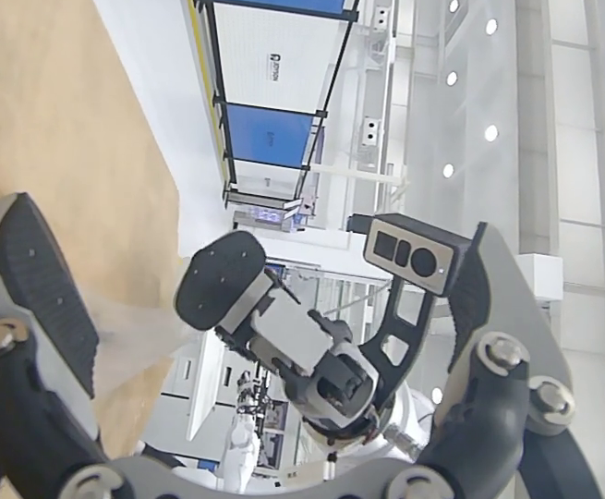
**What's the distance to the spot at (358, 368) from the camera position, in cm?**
25.6

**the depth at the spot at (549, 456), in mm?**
79

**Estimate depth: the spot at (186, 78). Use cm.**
307.2

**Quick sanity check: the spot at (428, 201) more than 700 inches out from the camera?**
no

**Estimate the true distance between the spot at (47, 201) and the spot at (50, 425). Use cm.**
10.5

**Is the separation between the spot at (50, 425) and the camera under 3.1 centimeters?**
no

